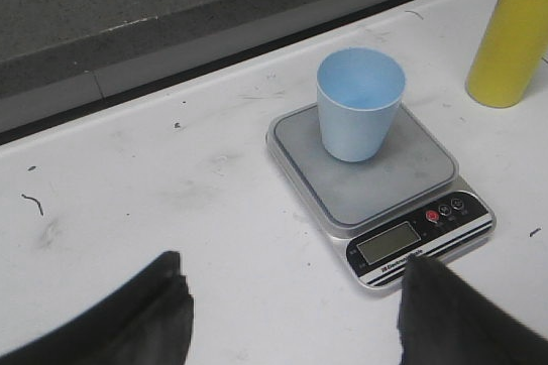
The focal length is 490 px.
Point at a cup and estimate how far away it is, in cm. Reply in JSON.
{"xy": [359, 81], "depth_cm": 44.0}
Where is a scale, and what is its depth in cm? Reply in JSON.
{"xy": [387, 208], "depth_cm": 43.3}
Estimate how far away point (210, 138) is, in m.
0.52
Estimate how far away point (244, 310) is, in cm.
41.1
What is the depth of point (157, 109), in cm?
54.8
